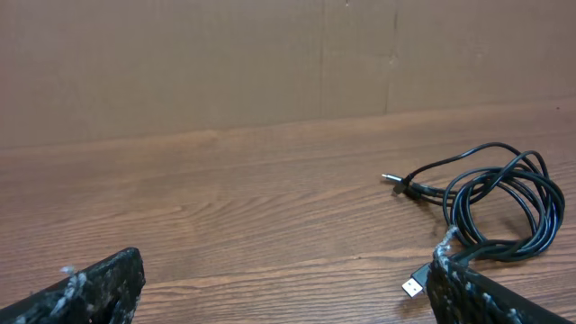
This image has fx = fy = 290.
### what correction lines the end effector up with the small connector at (415, 284)? horizontal and vertical
In centimeters, please.
right: 10.6 cm, down: 12.6 cm

### Distance the end effector must still advance to draw level with the small connector at (415, 284) (centimeters)?
approx. 10.2 cm

